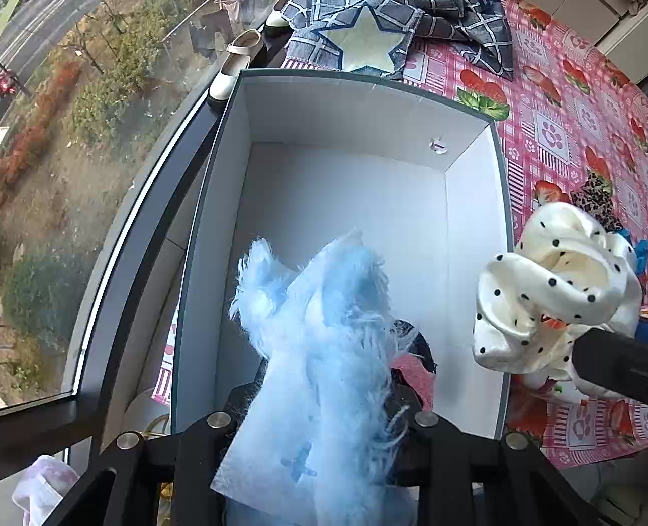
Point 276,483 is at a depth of 5.7 cm.
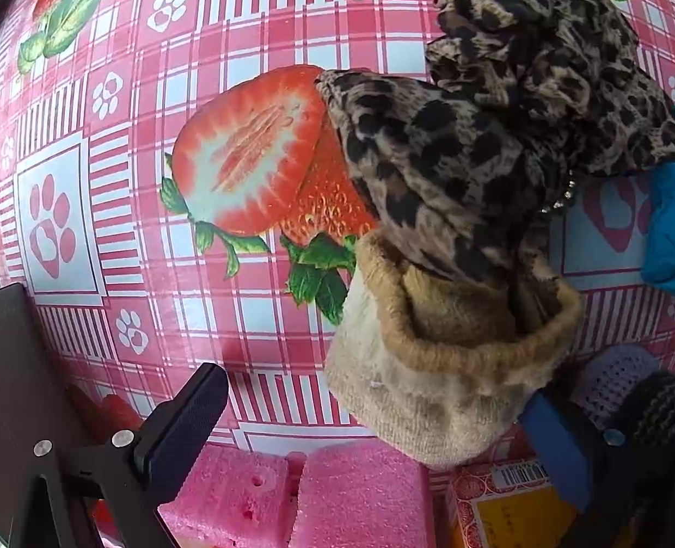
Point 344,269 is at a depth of 10.0 cm.
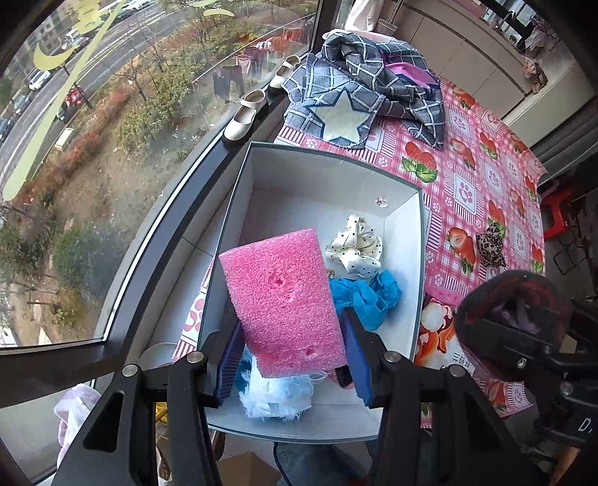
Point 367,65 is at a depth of 31.4 cm.
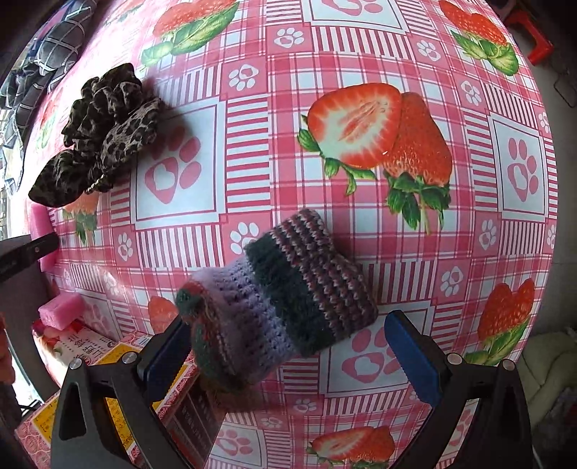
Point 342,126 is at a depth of 10.6 cm.
